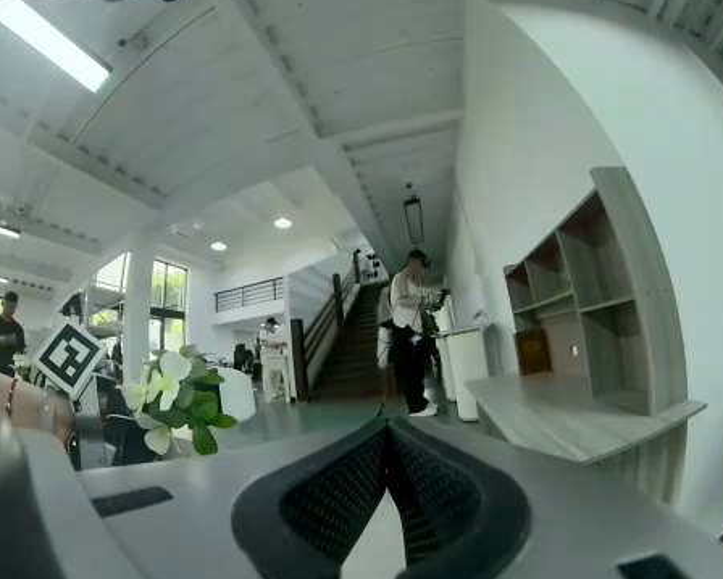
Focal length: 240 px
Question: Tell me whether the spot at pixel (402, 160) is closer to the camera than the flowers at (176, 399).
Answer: nope

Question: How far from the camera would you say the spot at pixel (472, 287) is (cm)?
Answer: 272.9 cm

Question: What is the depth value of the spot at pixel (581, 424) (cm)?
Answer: 38.6 cm

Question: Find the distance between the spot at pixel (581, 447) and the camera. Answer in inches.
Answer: 11.9 in

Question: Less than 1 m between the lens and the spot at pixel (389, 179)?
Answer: nope

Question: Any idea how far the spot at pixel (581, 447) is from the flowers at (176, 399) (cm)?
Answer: 62.8 cm

